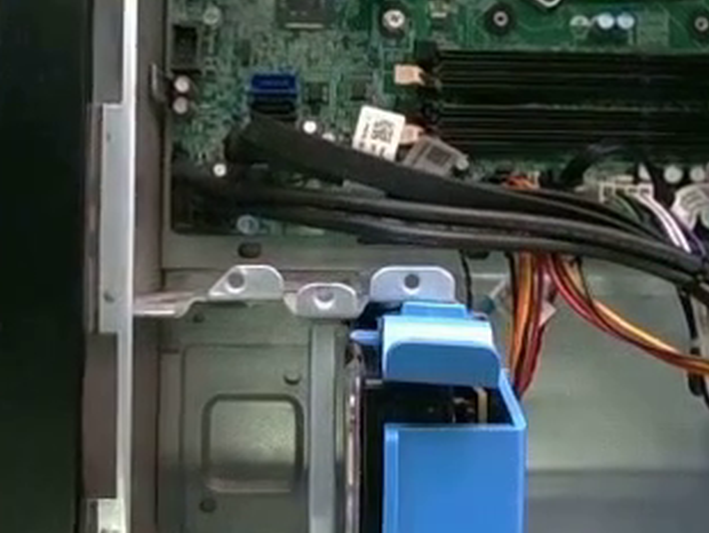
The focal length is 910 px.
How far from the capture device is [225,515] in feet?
1.108

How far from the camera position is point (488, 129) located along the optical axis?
320 millimetres

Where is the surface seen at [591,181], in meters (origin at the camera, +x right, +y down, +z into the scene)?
(0.083, -0.030, 0.316)

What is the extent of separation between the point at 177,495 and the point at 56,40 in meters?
0.211

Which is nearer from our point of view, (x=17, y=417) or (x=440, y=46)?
(x=17, y=417)

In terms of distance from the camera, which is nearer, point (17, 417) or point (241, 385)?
point (17, 417)

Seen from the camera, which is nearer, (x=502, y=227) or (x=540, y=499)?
(x=502, y=227)

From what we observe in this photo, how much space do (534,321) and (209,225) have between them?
121mm

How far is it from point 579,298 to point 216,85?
149 mm

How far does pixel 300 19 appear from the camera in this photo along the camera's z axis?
32.5cm

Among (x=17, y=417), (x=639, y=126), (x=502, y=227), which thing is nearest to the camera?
(x=17, y=417)

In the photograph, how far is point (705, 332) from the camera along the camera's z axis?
0.278 metres

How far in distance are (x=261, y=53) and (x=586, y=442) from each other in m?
0.188

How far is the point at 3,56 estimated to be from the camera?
0.168 m

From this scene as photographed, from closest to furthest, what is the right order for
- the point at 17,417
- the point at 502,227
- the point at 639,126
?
the point at 17,417, the point at 502,227, the point at 639,126

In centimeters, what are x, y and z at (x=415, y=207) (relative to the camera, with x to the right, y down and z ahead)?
(1.7, -1.7, 25.5)

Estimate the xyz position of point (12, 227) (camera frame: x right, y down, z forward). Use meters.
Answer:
(-0.063, -0.007, 0.168)

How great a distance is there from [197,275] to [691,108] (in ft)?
0.622

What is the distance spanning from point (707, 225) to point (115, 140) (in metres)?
0.226

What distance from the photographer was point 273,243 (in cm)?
33.2

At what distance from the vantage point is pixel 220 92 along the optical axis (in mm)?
324

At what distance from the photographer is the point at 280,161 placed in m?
0.267

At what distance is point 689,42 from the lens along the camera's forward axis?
32.8 cm
